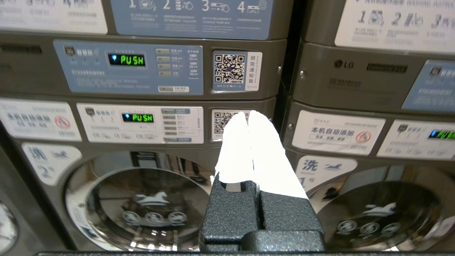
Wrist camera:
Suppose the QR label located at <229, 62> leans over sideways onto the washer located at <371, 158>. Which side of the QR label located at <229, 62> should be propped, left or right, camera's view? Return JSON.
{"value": "right"}
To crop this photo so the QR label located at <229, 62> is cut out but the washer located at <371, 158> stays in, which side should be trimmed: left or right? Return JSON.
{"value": "left"}
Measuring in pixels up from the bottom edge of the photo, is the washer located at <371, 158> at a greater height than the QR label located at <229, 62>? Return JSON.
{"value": "no"}
